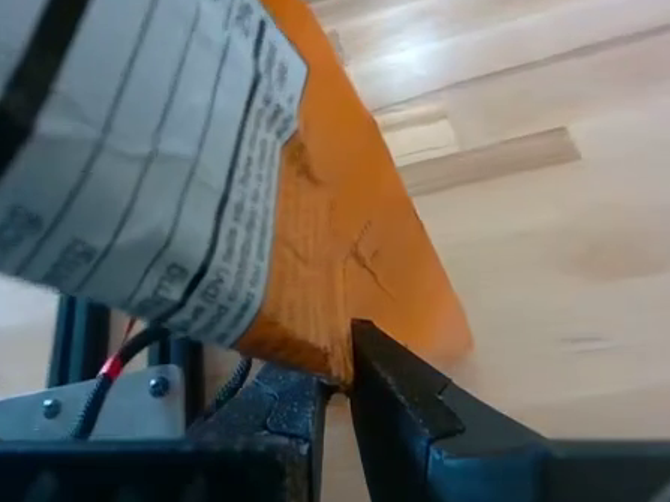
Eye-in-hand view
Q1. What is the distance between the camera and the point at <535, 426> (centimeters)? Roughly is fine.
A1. 20

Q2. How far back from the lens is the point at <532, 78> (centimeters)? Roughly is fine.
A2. 28

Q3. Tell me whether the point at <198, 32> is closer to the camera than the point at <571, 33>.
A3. yes

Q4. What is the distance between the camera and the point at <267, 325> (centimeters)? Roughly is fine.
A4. 7

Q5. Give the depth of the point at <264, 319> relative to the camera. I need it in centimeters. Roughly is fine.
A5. 7

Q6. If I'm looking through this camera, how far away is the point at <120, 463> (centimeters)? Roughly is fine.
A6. 3

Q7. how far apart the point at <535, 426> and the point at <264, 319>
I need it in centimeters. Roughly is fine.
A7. 17

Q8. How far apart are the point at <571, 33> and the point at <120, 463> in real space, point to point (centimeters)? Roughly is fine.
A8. 33

